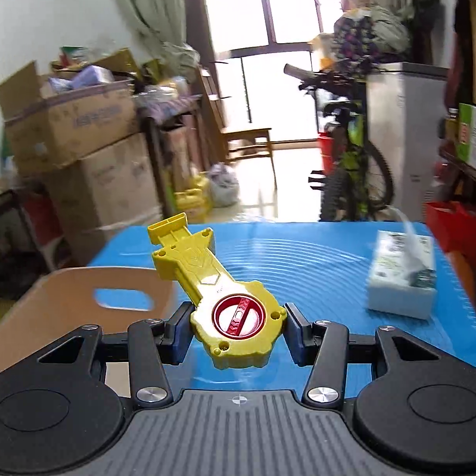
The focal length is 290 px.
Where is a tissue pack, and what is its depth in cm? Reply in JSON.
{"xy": [403, 278], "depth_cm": 31.1}
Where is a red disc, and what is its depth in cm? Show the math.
Position in the image: (242, 316)
Edge pixels: (212, 316), (265, 316)
Apparent size = 265 - 212 = 53 px
Actual size ≈ 2.2 cm
Depth = focal length · actual size / apparent size = 290 · 2.2 / 53 = 12.0 cm
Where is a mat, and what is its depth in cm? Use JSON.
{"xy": [299, 258], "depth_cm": 47.3}
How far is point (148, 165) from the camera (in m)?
1.170
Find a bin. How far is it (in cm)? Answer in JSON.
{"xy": [58, 301], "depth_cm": 31.1}
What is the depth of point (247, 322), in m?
0.119
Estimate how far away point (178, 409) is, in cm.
5.3
